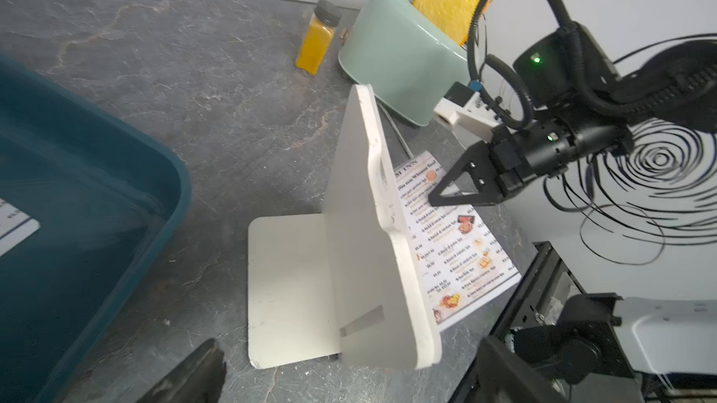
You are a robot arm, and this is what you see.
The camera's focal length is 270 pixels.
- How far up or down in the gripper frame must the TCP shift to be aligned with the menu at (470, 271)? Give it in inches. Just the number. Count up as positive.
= -5.4
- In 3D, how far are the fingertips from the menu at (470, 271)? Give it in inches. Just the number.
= 10.6
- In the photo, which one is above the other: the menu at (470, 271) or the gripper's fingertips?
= the menu at (470, 271)
